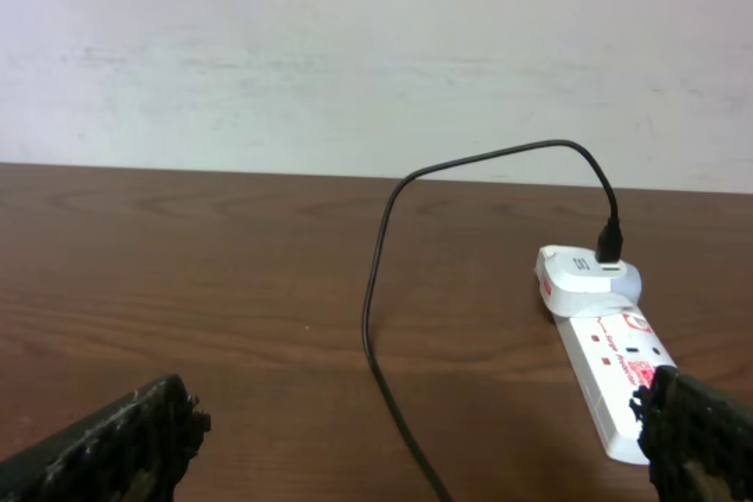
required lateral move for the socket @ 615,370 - Right
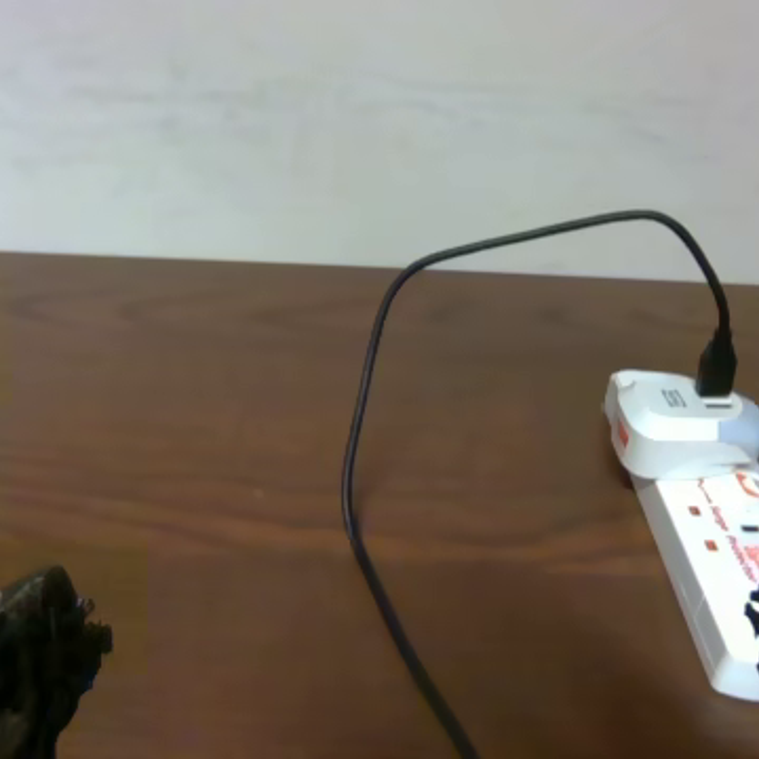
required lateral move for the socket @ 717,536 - Right
